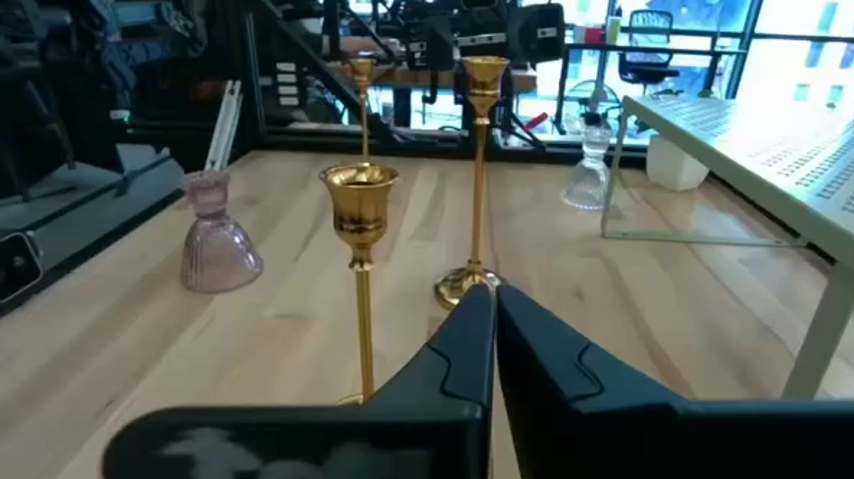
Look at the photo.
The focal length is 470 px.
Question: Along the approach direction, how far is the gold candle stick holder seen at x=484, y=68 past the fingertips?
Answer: 24.5 centimetres.

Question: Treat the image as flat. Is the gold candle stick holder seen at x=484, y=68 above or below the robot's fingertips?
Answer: Above.

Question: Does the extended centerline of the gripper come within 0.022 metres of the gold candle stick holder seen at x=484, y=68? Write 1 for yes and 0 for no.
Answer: 0

